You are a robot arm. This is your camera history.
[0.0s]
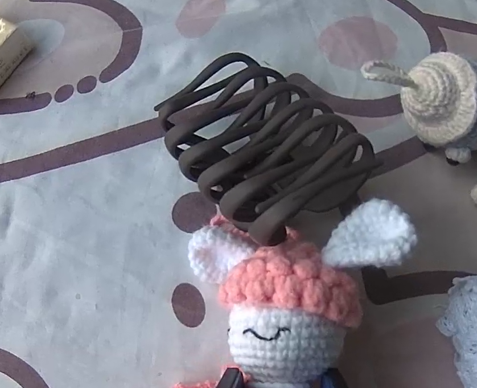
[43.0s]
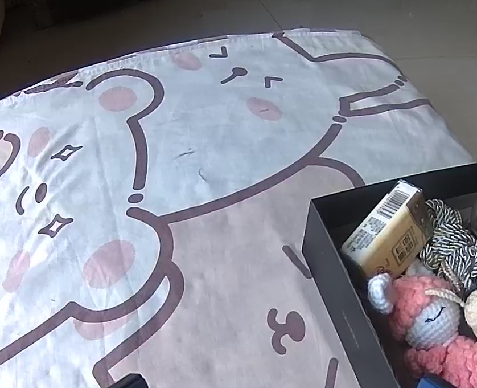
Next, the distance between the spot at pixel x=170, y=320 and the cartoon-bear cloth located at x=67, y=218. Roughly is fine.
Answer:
about 15 cm
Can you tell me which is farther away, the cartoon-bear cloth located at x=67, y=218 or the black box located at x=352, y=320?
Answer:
the cartoon-bear cloth
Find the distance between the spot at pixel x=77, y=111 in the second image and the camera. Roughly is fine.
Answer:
about 49 cm
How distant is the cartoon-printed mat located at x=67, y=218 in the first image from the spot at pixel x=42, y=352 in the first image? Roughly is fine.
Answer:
about 7 cm
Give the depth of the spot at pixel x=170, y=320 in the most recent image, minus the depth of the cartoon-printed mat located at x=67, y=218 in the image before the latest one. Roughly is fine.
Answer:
11 cm
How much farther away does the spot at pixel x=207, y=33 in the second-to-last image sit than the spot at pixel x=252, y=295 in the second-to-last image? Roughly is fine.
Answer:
about 10 cm
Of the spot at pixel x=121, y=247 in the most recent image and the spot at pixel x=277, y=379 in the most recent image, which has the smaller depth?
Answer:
the spot at pixel x=277, y=379 in the most recent image
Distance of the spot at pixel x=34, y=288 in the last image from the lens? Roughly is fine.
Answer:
about 34 cm
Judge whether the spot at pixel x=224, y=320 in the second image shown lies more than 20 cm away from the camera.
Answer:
yes
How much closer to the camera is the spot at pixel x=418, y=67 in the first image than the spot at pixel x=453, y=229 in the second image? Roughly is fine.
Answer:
13 cm
